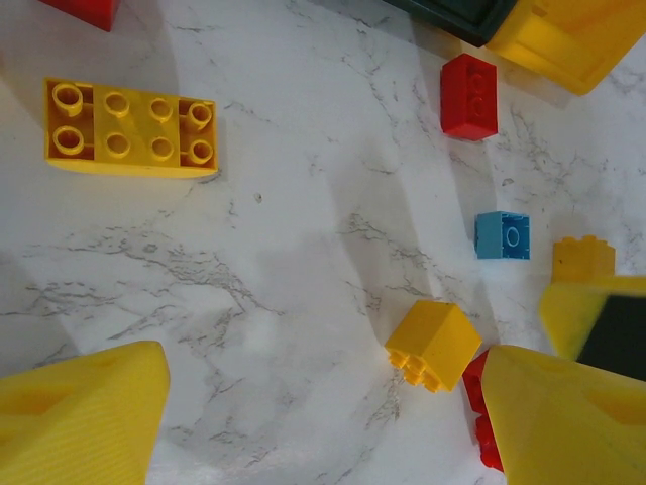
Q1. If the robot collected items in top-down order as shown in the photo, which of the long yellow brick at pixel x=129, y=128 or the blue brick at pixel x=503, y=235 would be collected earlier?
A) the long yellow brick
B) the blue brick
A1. A)

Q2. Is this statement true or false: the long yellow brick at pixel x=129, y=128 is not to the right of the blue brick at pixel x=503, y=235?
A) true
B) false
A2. A)

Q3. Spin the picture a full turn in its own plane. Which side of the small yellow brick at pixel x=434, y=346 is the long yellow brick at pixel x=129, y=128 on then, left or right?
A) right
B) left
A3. B)

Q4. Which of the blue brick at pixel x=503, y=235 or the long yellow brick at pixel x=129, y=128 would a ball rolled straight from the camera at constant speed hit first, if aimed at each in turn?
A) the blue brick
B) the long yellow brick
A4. B)

